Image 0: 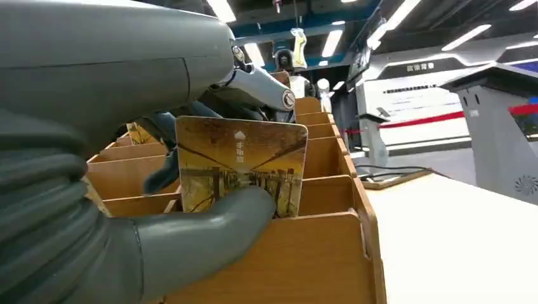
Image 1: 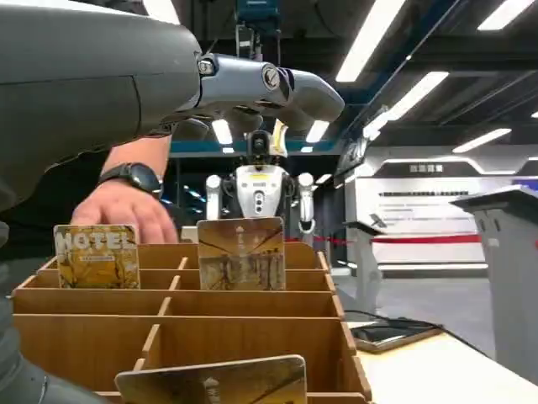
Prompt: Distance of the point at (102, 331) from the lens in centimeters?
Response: Roughly 17.9 cm.

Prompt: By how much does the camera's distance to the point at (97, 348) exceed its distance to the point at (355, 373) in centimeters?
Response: Depth difference is 3.0 cm.

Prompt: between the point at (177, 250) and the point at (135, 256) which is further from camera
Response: The point at (177, 250) is the farther one.

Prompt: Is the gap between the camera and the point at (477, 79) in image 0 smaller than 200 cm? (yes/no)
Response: Yes.

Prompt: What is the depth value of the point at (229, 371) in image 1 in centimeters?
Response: It's about 9.5 cm away.

